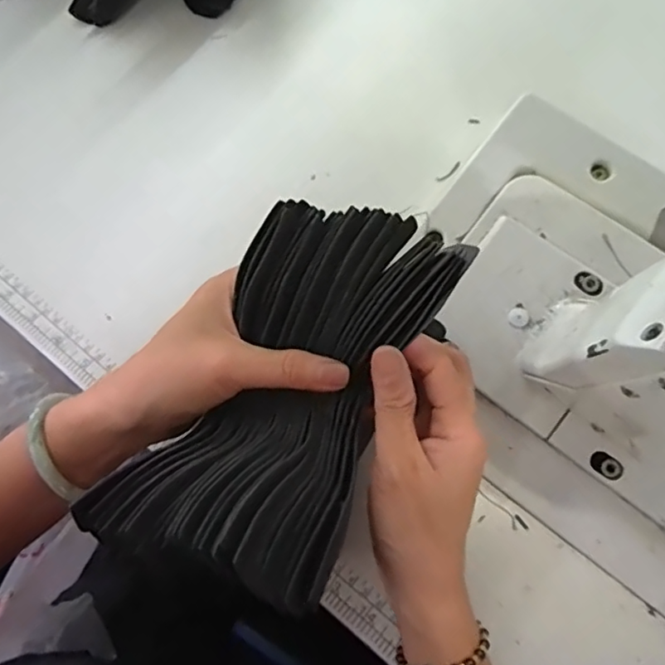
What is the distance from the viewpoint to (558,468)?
1.114ft

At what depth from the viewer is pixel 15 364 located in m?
0.399

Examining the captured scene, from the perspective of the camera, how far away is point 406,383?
264 millimetres

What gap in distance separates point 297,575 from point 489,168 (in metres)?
0.285

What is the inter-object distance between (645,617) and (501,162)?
288 mm

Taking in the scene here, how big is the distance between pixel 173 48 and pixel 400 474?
38.8 centimetres

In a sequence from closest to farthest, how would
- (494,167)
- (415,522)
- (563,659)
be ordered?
(415,522) < (563,659) < (494,167)

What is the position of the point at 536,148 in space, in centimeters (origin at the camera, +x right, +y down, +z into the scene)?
(13.6, -12.2, 38.0)

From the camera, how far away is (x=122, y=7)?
466mm

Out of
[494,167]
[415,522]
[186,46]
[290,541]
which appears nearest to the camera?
[290,541]

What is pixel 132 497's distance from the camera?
0.240 m

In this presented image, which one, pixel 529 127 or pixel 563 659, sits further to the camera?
pixel 529 127

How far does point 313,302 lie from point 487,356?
0.131 m

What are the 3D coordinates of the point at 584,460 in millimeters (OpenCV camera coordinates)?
(146, 74, 332)

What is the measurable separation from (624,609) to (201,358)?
10.79 inches

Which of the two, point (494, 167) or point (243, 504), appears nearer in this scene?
point (243, 504)

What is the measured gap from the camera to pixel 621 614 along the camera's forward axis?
32.1 cm

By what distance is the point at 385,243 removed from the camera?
26.8 cm

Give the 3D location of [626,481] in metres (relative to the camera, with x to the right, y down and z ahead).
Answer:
(0.169, 0.086, 0.329)

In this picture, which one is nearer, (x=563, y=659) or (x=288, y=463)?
(x=288, y=463)

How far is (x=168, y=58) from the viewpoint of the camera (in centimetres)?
45.6

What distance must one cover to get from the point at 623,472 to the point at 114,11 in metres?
0.504

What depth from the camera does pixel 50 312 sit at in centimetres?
39.4
